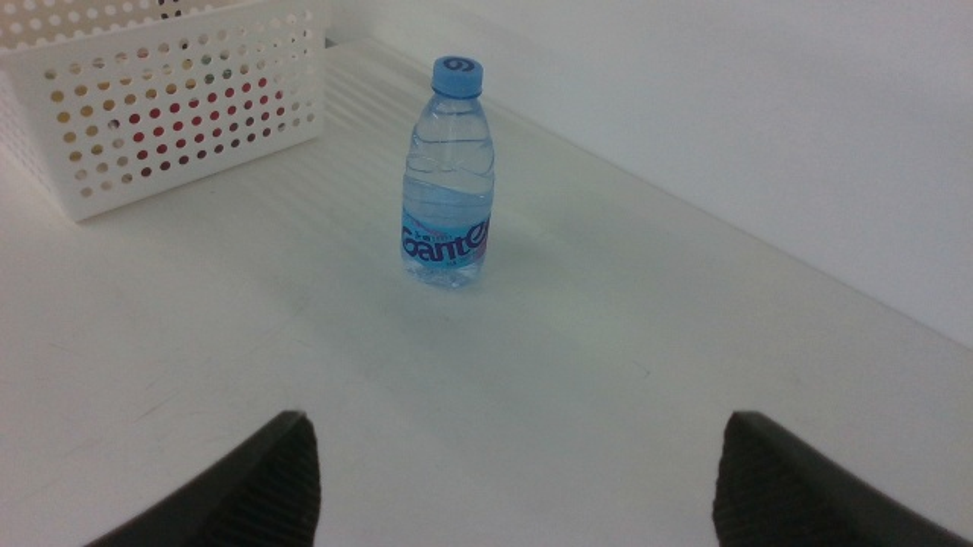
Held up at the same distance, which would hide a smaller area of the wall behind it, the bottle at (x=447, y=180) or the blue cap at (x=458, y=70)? The blue cap.
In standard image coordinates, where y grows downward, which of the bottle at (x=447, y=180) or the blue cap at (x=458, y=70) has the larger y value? The bottle.
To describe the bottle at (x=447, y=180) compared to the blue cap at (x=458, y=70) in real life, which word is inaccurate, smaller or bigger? Smaller.
